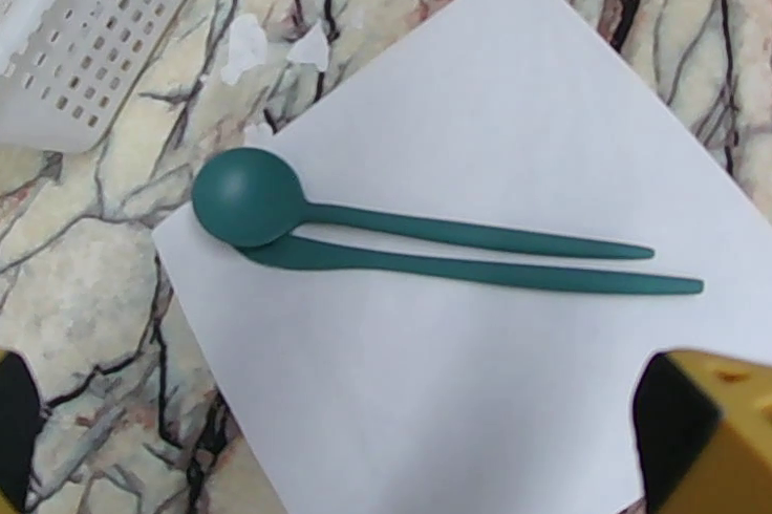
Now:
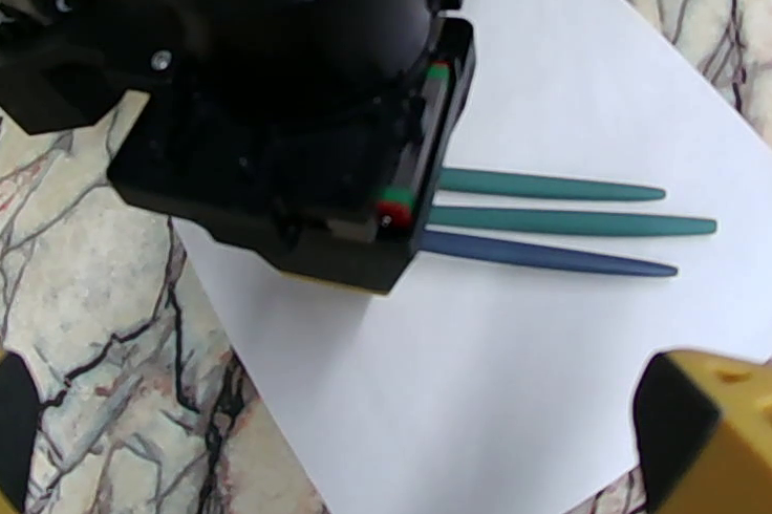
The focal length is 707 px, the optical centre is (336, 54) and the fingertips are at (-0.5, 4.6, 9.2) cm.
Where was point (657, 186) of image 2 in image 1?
[645, 245]
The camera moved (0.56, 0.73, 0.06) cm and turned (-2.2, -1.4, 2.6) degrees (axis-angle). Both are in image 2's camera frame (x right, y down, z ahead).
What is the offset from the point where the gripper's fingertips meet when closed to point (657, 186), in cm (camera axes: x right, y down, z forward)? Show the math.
In image 1: (645, 245)
Lens distortion: too large to triangulate
Depth ≈ 21.2 cm
Right of the camera ≈ 10.6 cm
Down from the camera ≈ 4.4 cm
From the fingertips = (right, down, depth) − fingertips = (10.6, 4.4, 21.2) − (-0.5, 4.6, 9.2) = (11.1, -0.2, 12.0) cm
Between the fingers? no
